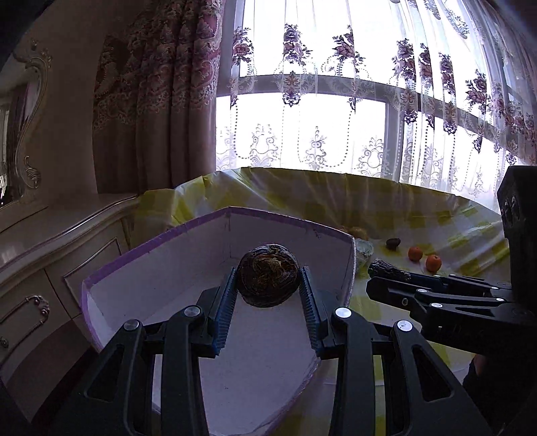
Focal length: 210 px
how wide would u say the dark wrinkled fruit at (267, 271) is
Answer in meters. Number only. 0.035
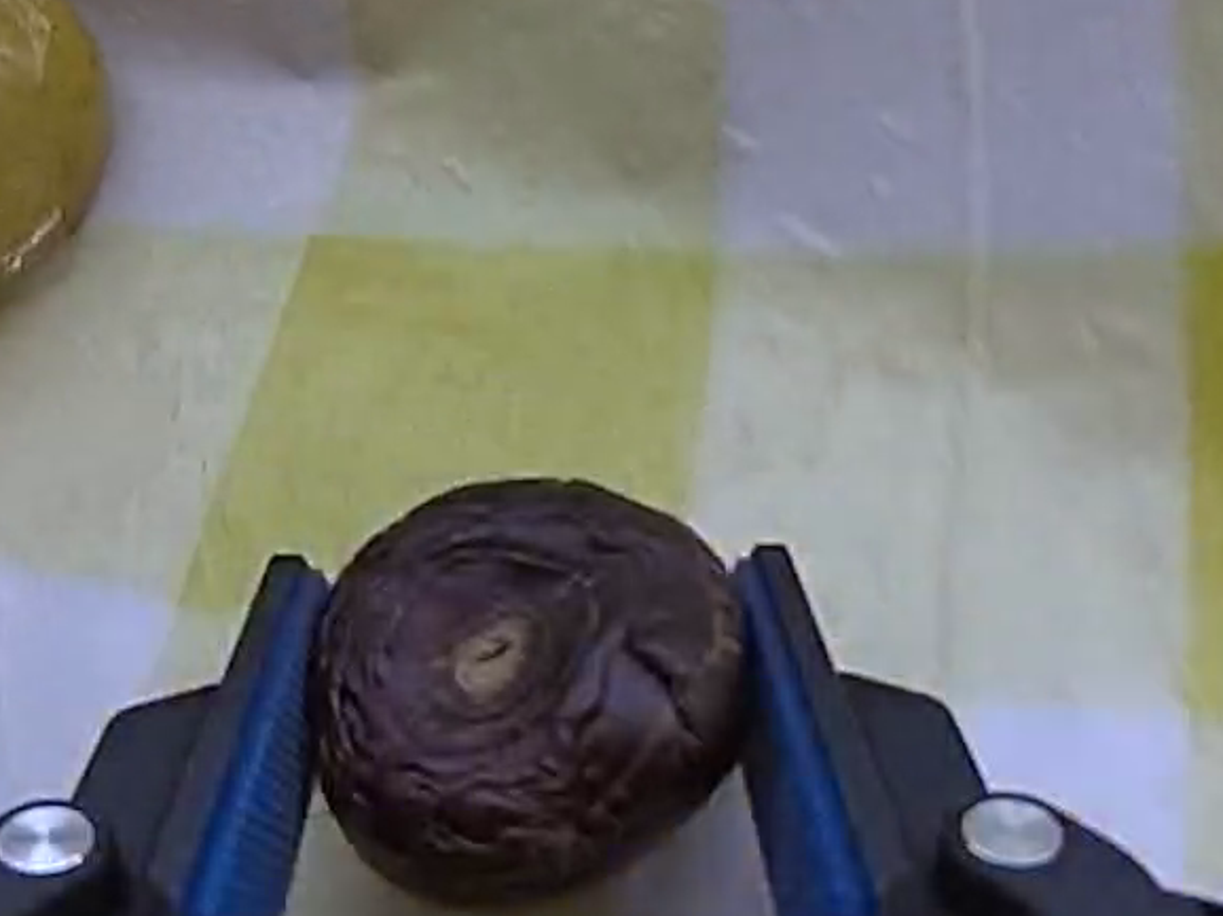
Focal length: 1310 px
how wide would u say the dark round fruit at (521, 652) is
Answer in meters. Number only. 0.036
